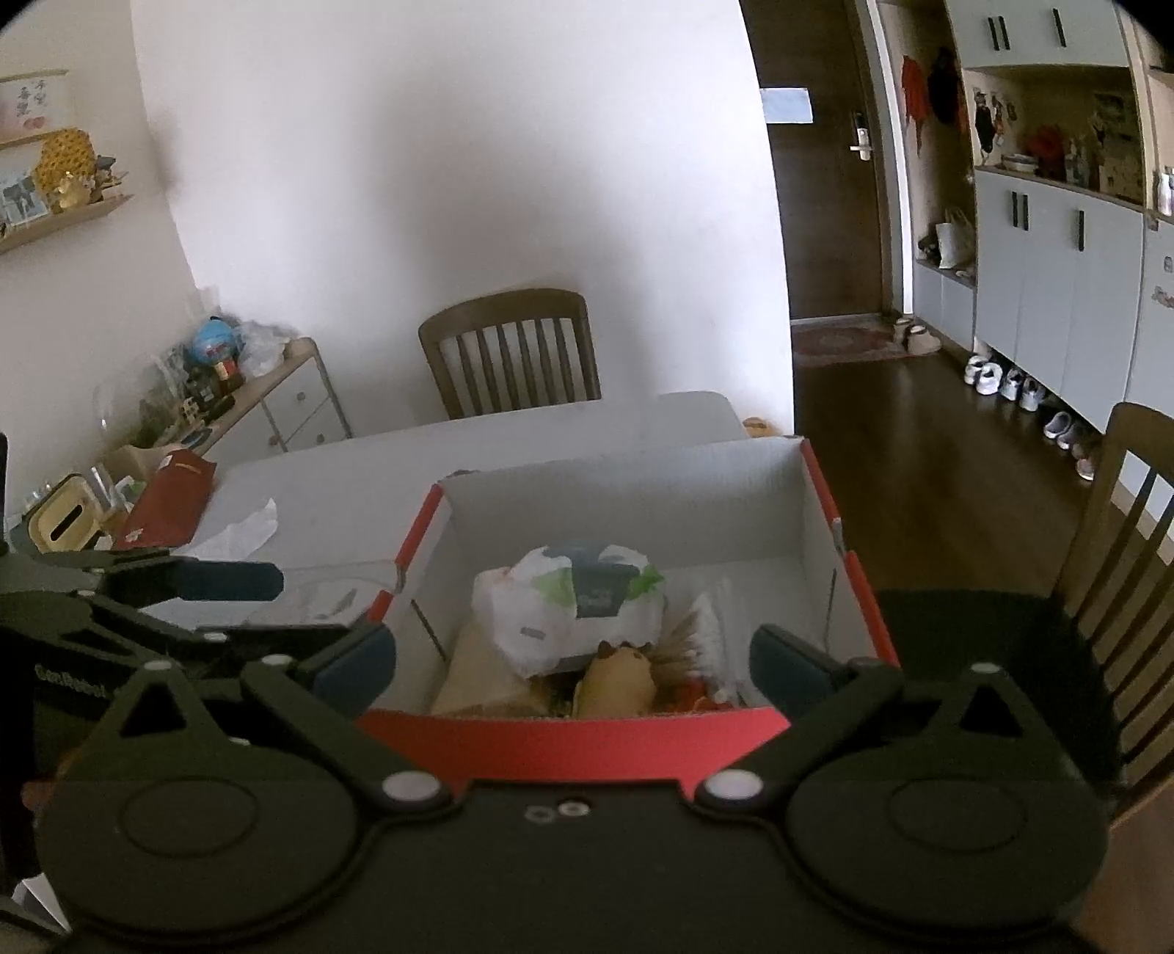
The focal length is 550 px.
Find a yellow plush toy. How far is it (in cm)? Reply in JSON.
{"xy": [621, 679], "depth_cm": 29.4}
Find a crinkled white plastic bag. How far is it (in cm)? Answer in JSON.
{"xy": [573, 602], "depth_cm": 30.0}
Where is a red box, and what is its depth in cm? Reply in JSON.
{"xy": [588, 742], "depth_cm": 21.2}
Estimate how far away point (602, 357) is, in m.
1.395
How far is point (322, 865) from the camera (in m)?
0.040
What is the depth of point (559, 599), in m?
0.299
